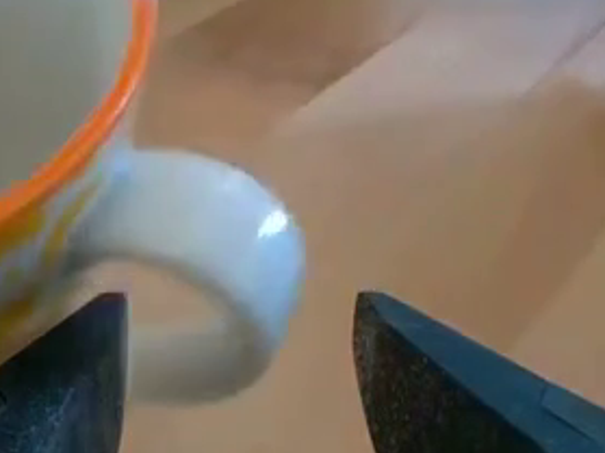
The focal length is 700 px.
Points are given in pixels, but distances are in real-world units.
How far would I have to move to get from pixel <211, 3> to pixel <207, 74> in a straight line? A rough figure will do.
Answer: 4 cm
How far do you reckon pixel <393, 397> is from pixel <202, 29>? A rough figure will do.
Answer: 18 cm
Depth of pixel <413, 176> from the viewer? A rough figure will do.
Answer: 23 cm
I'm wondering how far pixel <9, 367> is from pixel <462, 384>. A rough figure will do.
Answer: 5 cm
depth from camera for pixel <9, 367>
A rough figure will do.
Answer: 7 cm
